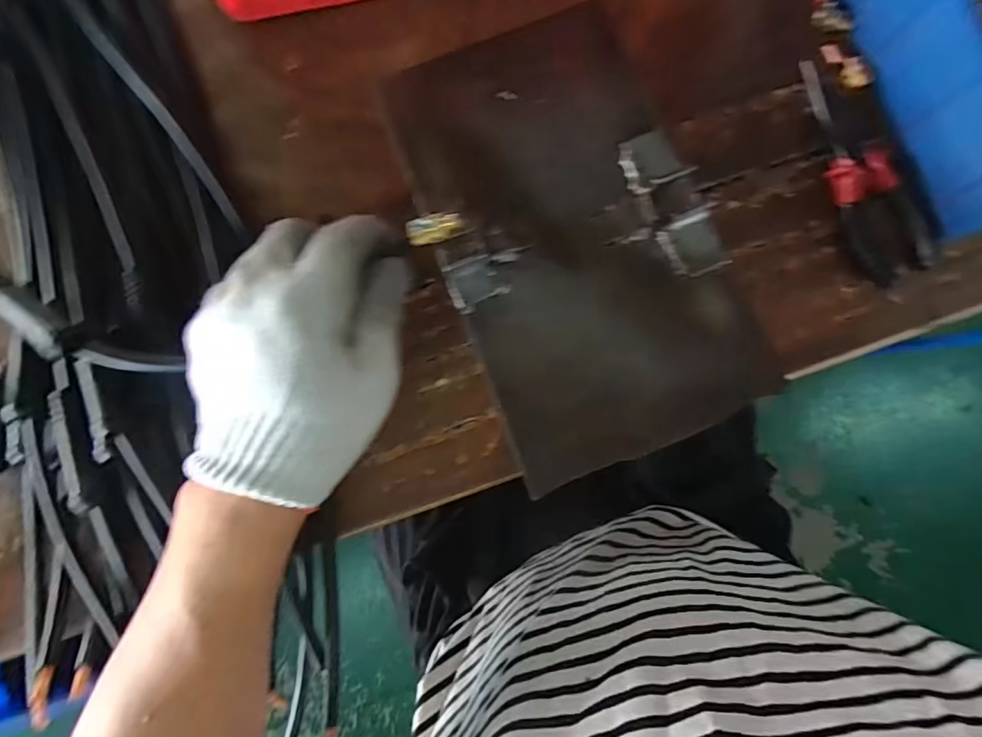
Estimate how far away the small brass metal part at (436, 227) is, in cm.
26.4
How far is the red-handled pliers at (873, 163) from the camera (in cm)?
34.8
